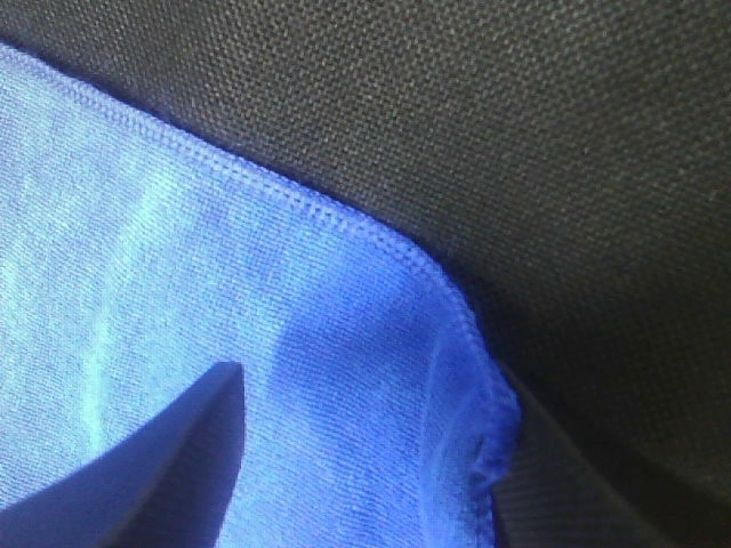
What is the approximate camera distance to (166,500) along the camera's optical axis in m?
0.077

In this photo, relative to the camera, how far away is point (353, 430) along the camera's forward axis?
0.127 m

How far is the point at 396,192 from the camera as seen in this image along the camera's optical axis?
0.113 meters

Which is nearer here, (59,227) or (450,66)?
(450,66)

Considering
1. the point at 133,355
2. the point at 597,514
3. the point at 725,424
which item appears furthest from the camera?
the point at 133,355

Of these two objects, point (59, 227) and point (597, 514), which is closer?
point (597, 514)

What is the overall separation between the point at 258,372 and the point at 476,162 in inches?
2.68

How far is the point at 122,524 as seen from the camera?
0.064 m

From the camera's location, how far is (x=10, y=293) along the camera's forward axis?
152 mm

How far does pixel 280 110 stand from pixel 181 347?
2.44 inches

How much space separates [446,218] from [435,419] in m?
0.041

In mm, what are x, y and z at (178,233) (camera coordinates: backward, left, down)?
(-132, 43, -5)

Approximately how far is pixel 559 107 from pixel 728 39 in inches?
1.04

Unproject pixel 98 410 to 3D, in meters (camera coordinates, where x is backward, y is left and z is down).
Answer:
(-0.151, 0.070, 0.041)

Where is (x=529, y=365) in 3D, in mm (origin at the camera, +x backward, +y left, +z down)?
(-112, -32, 22)

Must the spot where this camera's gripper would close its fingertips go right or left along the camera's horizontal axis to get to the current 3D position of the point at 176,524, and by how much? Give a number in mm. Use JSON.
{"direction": "left", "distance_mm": 27}

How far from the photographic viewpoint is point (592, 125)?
100mm

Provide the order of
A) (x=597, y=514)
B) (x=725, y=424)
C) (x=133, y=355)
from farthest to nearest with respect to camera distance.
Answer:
(x=133, y=355), (x=725, y=424), (x=597, y=514)

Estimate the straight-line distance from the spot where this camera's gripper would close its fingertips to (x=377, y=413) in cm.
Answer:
0.6

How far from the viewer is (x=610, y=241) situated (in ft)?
0.337

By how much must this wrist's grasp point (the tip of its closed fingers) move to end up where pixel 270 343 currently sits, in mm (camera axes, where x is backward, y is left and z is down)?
(-9, 22, -11)

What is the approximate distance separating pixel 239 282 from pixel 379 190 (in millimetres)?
40

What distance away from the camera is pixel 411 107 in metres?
0.109

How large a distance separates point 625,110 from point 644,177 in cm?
1.2

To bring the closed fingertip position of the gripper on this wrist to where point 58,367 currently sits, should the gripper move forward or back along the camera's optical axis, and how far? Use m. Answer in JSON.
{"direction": "forward", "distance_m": 0.032}

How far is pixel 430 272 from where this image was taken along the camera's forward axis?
0.114 m

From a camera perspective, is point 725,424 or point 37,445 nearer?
point 725,424
